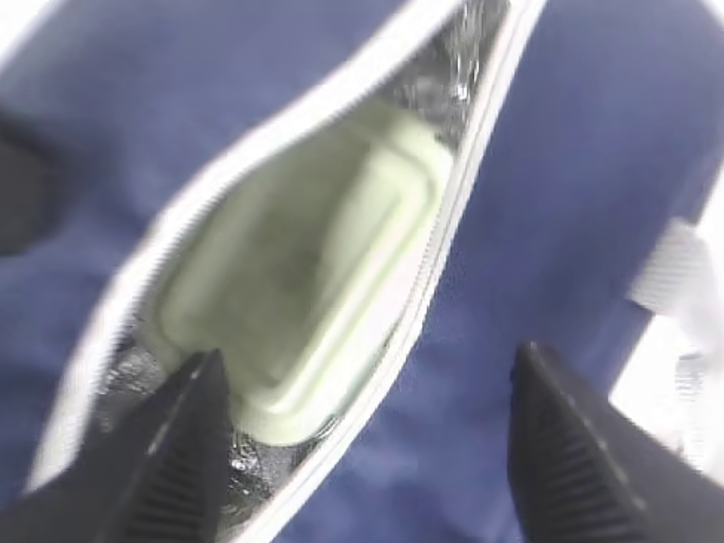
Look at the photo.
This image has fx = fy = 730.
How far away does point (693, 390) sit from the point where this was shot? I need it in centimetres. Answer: Somewhere near 25.0 cm.
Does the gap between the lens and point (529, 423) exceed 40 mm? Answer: Yes
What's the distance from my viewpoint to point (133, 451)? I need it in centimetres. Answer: That's 8.8 cm.
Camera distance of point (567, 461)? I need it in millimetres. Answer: Close to 93 mm.
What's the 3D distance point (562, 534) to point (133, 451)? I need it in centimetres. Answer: 5.5 cm
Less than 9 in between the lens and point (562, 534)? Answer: Yes
